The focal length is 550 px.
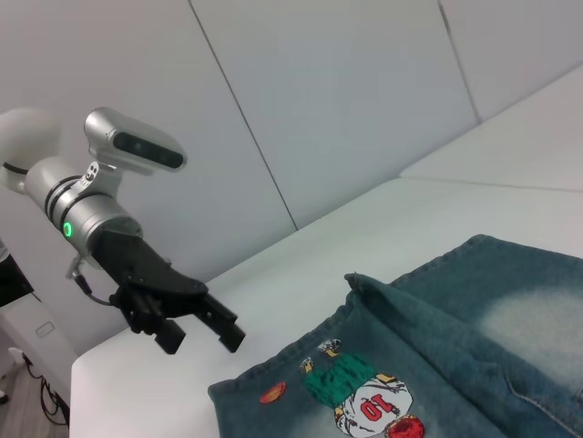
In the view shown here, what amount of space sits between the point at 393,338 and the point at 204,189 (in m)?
0.484

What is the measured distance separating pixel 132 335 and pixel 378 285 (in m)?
0.441

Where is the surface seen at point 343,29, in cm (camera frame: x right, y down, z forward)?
(7.6, -30.8, 90.0)

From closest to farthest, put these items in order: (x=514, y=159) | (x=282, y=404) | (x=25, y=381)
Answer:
1. (x=282, y=404)
2. (x=514, y=159)
3. (x=25, y=381)

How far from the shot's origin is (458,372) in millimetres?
397

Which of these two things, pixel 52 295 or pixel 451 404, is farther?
pixel 52 295

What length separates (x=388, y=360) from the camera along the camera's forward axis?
1.528ft

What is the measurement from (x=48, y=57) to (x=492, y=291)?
64.9 cm

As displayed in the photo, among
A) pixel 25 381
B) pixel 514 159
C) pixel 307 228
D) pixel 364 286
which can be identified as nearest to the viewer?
pixel 364 286

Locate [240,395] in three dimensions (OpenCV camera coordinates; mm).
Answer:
(-54, 167, 526)

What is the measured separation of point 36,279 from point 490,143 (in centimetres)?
73.2

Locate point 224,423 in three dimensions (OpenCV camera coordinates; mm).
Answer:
(-64, 182, 496)

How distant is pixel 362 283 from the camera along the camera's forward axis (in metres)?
0.549

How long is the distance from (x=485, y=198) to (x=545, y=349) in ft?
1.079

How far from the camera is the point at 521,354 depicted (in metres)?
0.416

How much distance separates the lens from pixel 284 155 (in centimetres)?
90.9

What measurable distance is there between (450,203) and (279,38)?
0.371 meters

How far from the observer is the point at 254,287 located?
0.778 m

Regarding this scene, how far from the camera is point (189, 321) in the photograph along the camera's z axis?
0.763 m

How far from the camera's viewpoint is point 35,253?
2.672 feet

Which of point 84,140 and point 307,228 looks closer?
point 84,140

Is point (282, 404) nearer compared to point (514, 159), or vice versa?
point (282, 404)

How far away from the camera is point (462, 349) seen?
413mm
